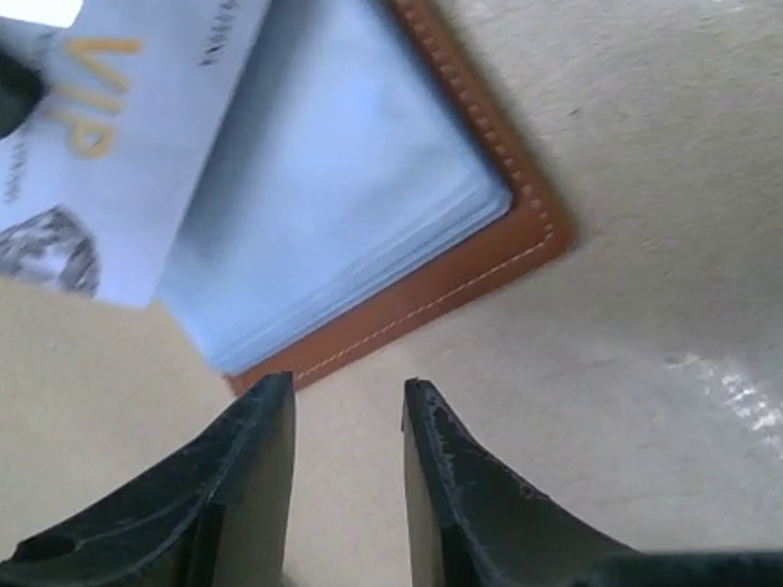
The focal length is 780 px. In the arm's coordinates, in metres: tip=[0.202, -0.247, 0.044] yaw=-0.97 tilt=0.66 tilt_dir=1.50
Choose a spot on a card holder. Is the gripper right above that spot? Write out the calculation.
Card holder: at (310, 272)
Spot straight below the gripper: (415, 336)
Gap right in the picture ≈ -0.024 m
Gap up in the picture ≈ 0.011 m
Picture right, in the arm's axes = (cos(yaw), sin(yaw)) = (cos(-0.97), sin(-0.97)) = (0.565, -0.825)
Picture up, in the arm's axes = (-sin(yaw), cos(yaw)) = (0.825, 0.565)
Move = gap right * picture right + gap up * picture up = -0.024 * (0.565, -0.825) + 0.011 * (0.825, 0.565) = (-0.004, 0.026) m
New position = tip + move = (0.202, -0.247) + (-0.004, 0.026) = (0.198, -0.221) m
Distance to move = sqrt((-0.004)^2 + 0.026^2) = 0.026 m
Lined up (within 0.02 m)? 0.026 >= 0.02, so no
